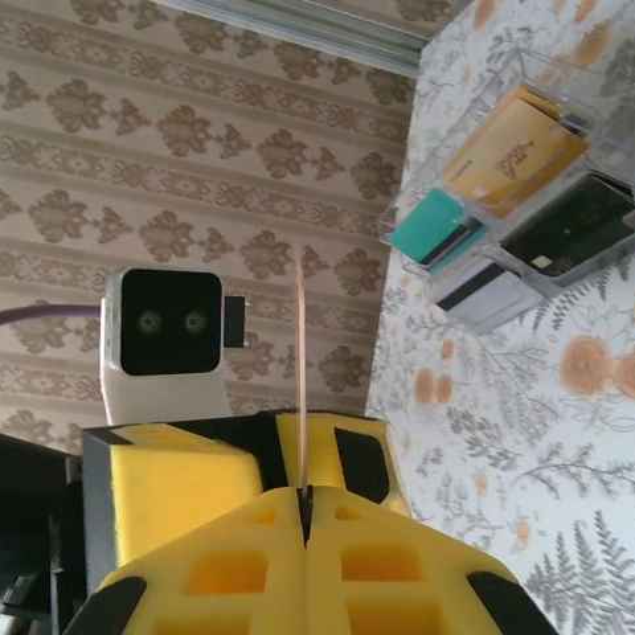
camera to the tan-orange credit card at x=520, y=148 distance pls
A. 148.4 centimetres
B. 32.7 centimetres
C. 69.6 centimetres
D. 316.3 centimetres
=> B.
Can you estimate how long the tan-orange credit card at x=520, y=148 is?
A. 3.7 centimetres
B. 5.7 centimetres
C. 13.3 centimetres
D. 8.7 centimetres
=> D.
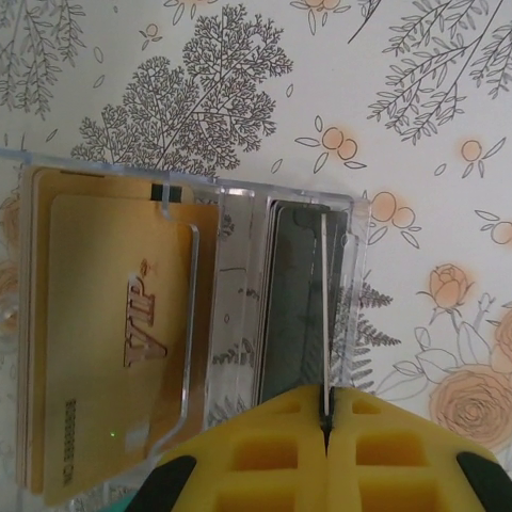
camera to the tan-orange card at x=118, y=258 distance pls
A. 85.7 centimetres
B. 11.7 centimetres
C. 22.7 centimetres
D. 44.1 centimetres
=> B.
Can you estimate how long the tan-orange card at x=118, y=258 is?
A. 39.9 centimetres
B. 86.7 centimetres
C. 8.4 centimetres
D. 18.3 centimetres
=> C.
